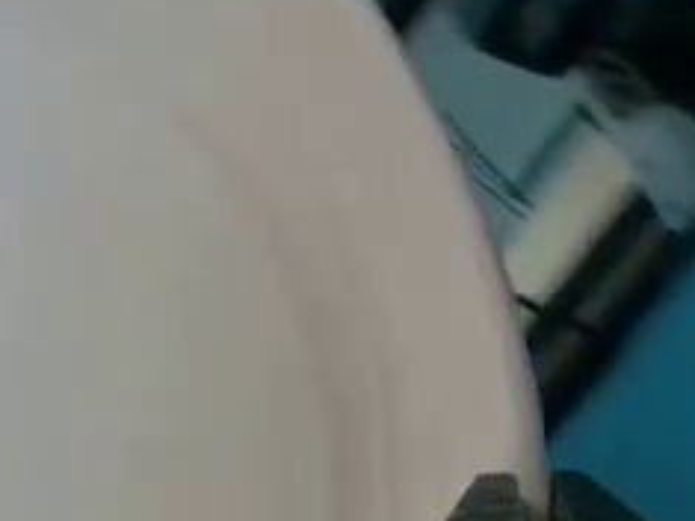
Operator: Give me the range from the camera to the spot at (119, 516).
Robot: 14.9 cm
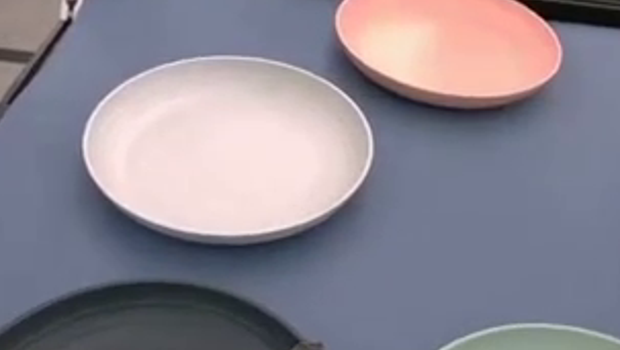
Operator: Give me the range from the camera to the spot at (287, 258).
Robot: 40.0 cm
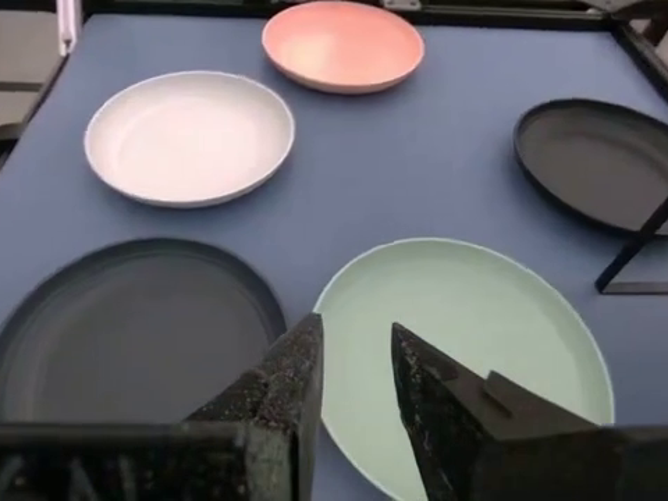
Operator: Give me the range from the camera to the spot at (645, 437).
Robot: 3.7 cm
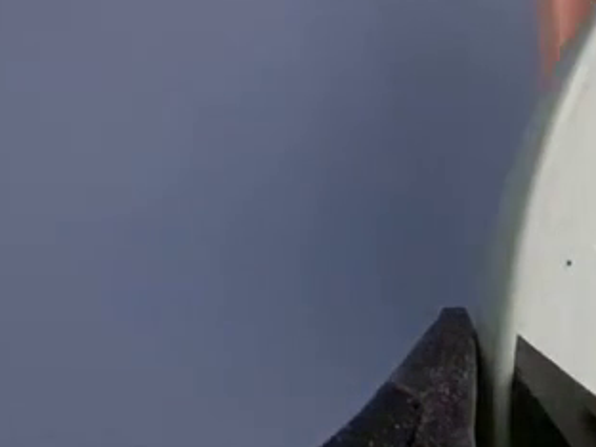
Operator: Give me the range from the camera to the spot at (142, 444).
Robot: 32.5 cm
